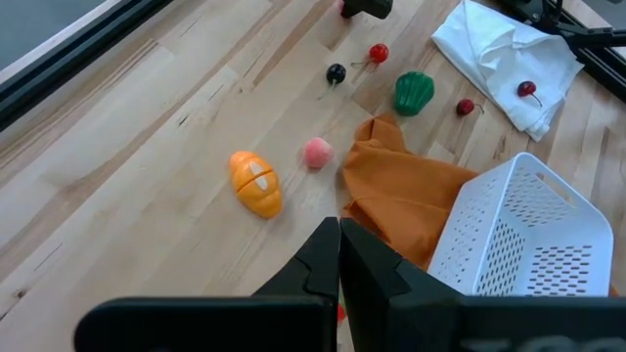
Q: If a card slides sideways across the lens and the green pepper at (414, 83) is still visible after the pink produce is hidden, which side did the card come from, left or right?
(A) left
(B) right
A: A
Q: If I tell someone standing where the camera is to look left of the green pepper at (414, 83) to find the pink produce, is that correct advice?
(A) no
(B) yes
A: B
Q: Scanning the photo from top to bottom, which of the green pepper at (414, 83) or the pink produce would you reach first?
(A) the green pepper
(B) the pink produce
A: A
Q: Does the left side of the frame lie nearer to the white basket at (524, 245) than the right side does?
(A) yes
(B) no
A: B
